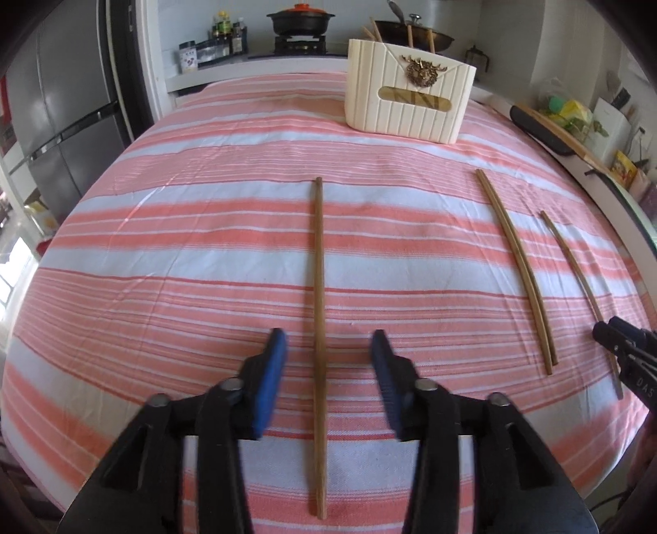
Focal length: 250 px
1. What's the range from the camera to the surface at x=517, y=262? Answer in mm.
168 millimeters
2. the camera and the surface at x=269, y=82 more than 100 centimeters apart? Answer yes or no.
no
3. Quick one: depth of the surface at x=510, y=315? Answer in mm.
138 millimeters
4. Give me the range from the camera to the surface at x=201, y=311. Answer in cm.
13 centimeters
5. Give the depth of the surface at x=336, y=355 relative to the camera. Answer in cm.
12 centimeters
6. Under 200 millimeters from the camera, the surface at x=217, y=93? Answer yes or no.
no
